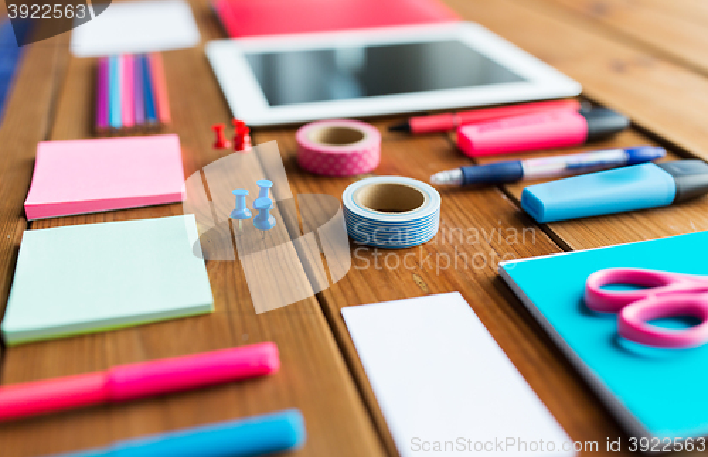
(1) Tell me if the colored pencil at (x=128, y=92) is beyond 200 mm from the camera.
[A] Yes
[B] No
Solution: [A]
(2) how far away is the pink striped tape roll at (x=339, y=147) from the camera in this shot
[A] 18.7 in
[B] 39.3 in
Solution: [A]
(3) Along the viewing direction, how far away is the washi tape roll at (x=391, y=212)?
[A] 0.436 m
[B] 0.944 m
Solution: [A]
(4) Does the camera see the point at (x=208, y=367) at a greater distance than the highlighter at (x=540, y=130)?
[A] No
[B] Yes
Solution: [A]
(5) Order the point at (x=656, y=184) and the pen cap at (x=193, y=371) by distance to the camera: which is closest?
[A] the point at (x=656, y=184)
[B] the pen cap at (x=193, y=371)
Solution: [B]
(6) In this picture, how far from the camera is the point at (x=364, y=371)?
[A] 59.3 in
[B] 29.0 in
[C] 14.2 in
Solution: [C]
